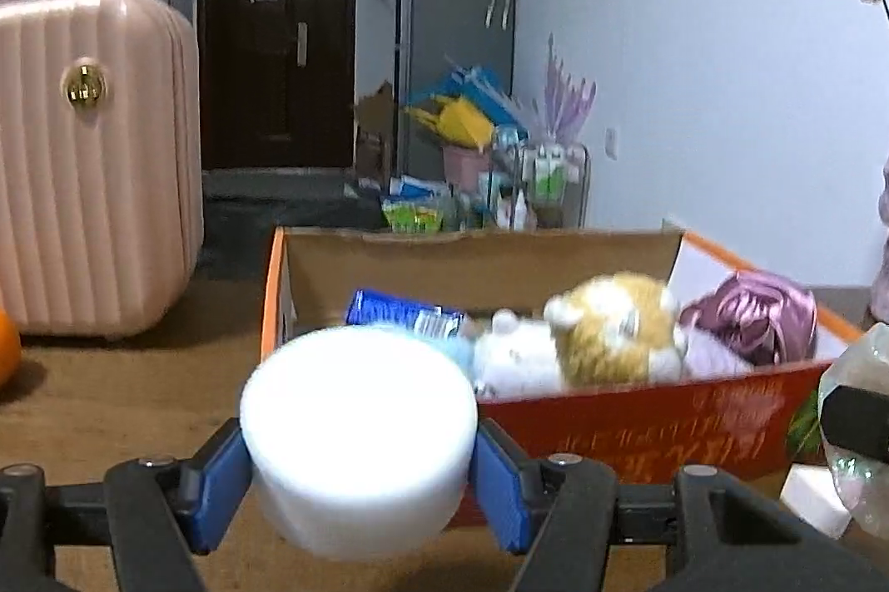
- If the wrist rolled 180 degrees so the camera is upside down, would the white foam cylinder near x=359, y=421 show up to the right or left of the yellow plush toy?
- Right.
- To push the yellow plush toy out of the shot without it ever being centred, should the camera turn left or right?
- Left.
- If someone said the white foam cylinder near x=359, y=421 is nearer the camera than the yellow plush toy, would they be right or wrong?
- Right.
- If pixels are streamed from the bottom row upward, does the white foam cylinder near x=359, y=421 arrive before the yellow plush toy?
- Yes.
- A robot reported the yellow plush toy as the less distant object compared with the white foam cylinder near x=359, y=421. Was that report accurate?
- No.
